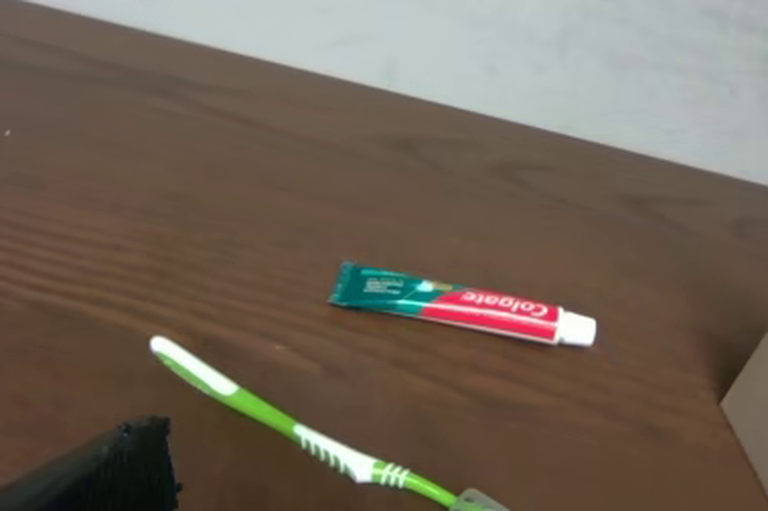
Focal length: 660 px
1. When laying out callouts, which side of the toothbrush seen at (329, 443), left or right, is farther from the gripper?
left
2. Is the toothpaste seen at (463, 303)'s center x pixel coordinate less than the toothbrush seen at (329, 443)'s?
no
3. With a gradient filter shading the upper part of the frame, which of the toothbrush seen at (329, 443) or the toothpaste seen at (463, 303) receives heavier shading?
the toothpaste
